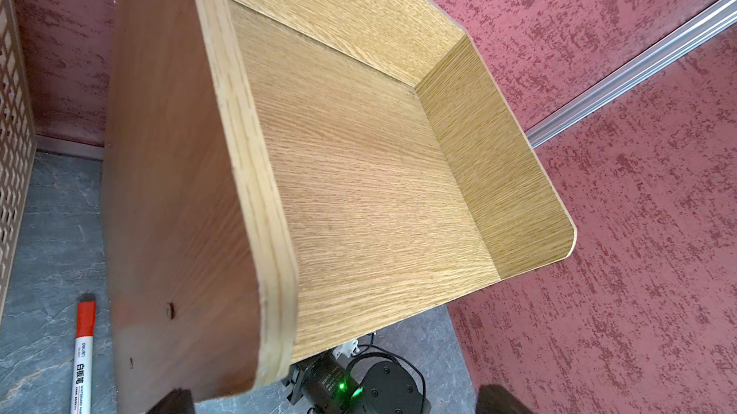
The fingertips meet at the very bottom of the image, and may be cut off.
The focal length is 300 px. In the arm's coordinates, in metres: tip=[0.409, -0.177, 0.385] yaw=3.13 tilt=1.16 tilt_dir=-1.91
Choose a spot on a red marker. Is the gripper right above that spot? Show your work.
Red marker: pixel (80, 396)
Going straight down, the gripper lands at: (266, 412)
Gap right in the picture ≈ -0.075 m
Gap up in the picture ≈ 0.027 m
Picture right, in the arm's axes = (cos(yaw), sin(yaw)) = (cos(3.13), sin(3.13)) = (-1.000, 0.012)
Picture up, in the arm's axes = (-sin(yaw), cos(yaw)) = (-0.012, -1.000)
Move = gap right · picture right + gap up · picture up = -0.075 · (-1.000, 0.012) + 0.027 · (-0.012, -1.000) = (0.075, -0.028) m
New position = tip + move = (0.409, -0.177) + (0.075, -0.028) = (0.484, -0.205) m
Distance to move = √(0.075² + (-0.028)²) = 0.080 m
Lined up (within 0.02 m)? 0.080 ≥ 0.02, so no
